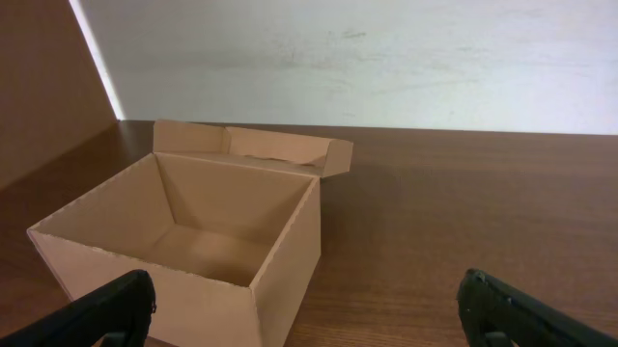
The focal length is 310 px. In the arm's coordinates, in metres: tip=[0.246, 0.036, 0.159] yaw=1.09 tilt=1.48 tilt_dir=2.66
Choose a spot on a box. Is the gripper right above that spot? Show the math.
Box: at (203, 217)
Spot straight below the gripper: below the image
Error right in the image ~ -0.129 m
Error up in the image ~ 0.221 m
Image right, in the arm's axes = (cos(yaw), sin(yaw)) = (cos(1.09), sin(1.09)) = (0.462, 0.887)
Image up, in the arm's axes = (-sin(yaw), cos(yaw)) = (-0.887, 0.462)
Move = error right * image right + error up * image up = -0.129 * (0.462, 0.887) + 0.221 * (-0.887, 0.462) = (-0.256, -0.012) m
Goal = tip + move = (0.246, 0.036) + (-0.256, -0.012) = (-0.010, 0.024) m
Distance to move = sqrt((-0.256)**2 + (-0.012)**2) = 0.256 m
Lined up (within 0.02 m)? 0.256 >= 0.02, so no
